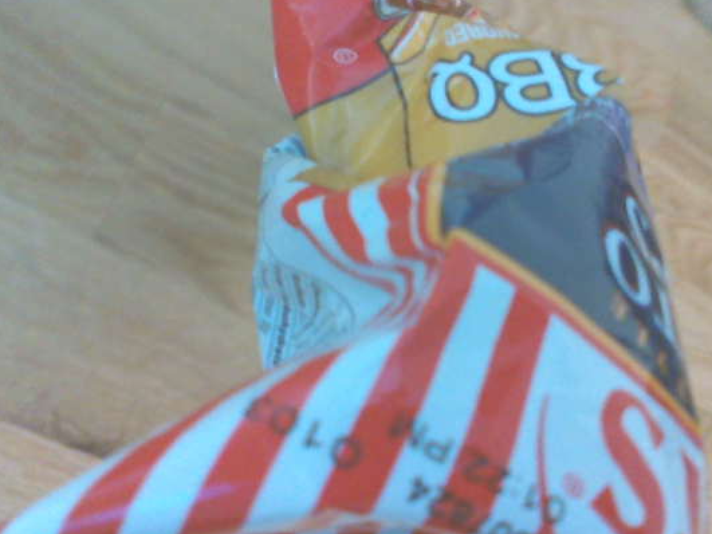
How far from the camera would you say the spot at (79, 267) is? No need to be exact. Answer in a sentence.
From the lens, the spot at (79, 267) is about 20 centimetres away.
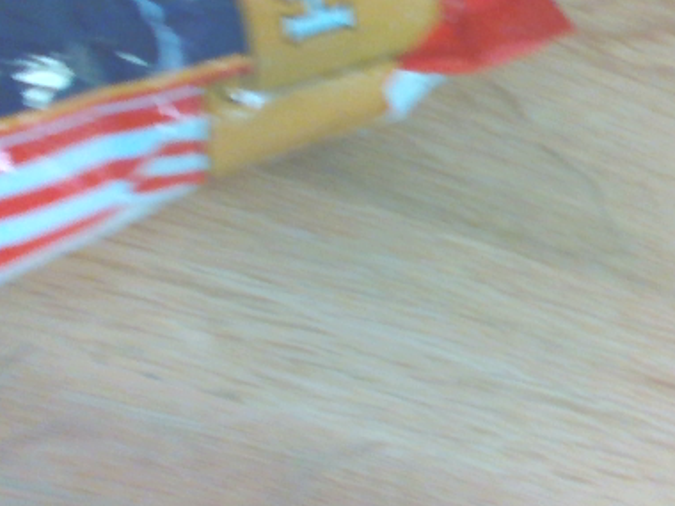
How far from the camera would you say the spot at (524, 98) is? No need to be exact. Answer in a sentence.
From the lens, the spot at (524, 98) is about 24 centimetres away.
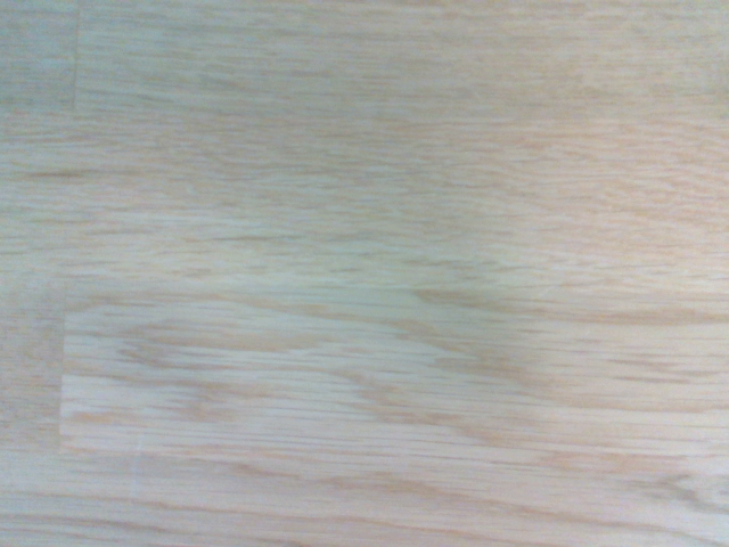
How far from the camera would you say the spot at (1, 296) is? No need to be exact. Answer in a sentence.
From the lens, the spot at (1, 296) is about 22 centimetres away.
